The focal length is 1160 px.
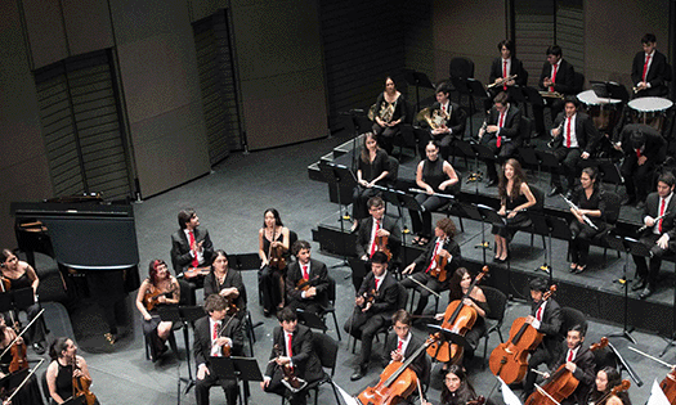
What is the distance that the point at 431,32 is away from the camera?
66.5ft

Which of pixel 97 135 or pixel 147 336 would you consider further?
pixel 97 135

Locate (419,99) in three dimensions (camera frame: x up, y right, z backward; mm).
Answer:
(1761, 1395, -19949)

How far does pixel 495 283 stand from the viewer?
14.1 meters

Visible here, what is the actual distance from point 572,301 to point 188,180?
7.46m

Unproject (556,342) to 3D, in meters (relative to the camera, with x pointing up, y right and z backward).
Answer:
(-1.43, 2.23, -11.63)

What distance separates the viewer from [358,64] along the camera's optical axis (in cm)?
2044

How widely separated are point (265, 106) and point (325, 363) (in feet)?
28.6

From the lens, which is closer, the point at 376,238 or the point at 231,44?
the point at 376,238

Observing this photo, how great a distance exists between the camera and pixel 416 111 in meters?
19.7

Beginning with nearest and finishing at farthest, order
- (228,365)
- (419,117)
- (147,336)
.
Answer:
(228,365) < (147,336) < (419,117)

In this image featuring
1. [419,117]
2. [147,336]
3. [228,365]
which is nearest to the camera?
[228,365]

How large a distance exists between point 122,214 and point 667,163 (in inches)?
263

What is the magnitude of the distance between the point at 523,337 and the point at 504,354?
0.26m

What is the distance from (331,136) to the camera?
20.4m

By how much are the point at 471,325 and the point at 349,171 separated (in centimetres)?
348

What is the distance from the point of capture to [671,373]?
1095 centimetres

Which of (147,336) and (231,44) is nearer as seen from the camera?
(147,336)

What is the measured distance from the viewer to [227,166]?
63.5 ft

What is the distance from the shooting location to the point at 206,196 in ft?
59.5

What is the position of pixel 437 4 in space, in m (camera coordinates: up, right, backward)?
(3.38, 1.70, -19.96)

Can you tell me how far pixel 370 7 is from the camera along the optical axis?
20.3 m

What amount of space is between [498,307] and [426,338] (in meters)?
1.21
